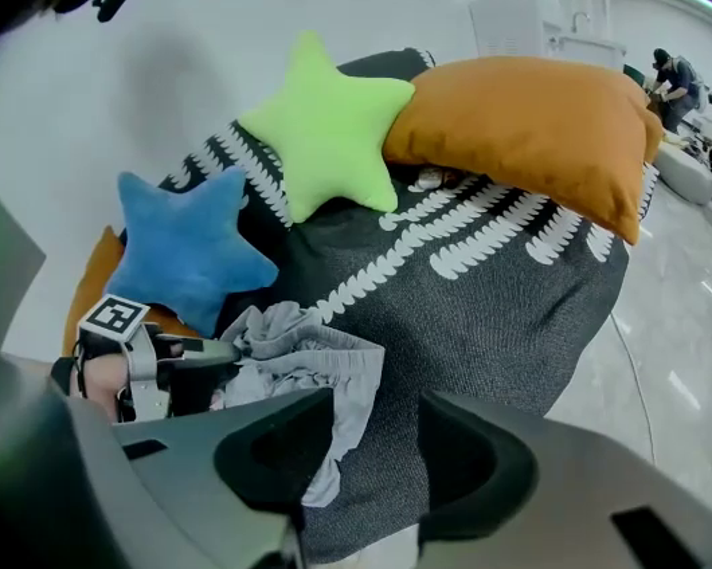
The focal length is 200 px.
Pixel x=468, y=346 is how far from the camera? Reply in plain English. The range from the camera to pixel x=468, y=346 is 21.2 cm.
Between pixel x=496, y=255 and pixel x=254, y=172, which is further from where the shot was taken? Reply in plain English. Comparing pixel x=496, y=255 and pixel x=254, y=172, the more distant object is pixel x=254, y=172.
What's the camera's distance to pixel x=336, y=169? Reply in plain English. The distance between the lens and pixel x=336, y=169 is 35.4 cm.
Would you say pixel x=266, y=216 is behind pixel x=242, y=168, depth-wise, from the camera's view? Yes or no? yes
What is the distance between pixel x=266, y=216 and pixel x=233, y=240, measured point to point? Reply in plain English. The actual distance between pixel x=266, y=216 and pixel x=233, y=240 is close to 13.3 cm.
